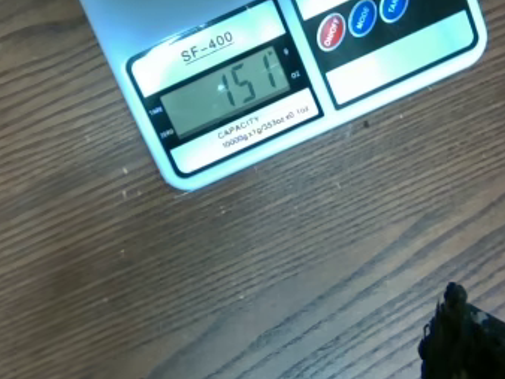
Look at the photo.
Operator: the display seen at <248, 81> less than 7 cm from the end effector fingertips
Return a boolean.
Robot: false
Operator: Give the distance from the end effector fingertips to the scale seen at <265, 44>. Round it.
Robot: 14 cm
